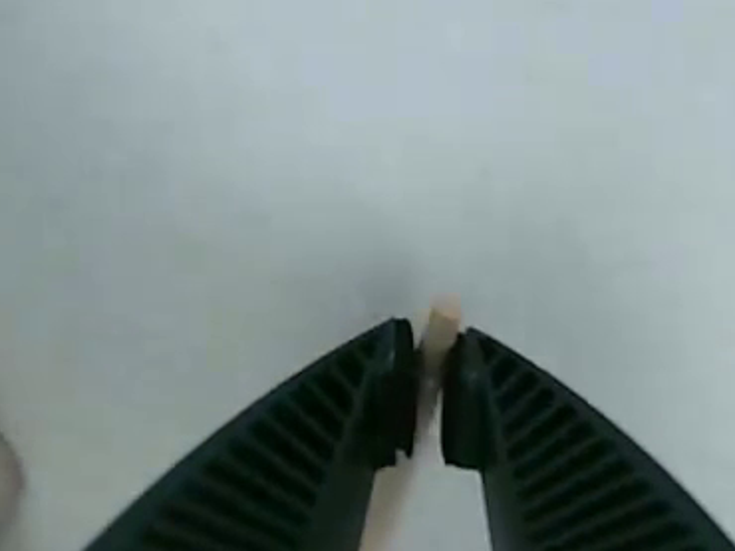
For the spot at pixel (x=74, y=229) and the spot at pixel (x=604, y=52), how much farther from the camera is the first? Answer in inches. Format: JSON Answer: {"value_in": 0.9}
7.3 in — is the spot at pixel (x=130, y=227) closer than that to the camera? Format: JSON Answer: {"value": true}
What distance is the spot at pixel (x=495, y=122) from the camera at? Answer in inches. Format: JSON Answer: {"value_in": 4.5}
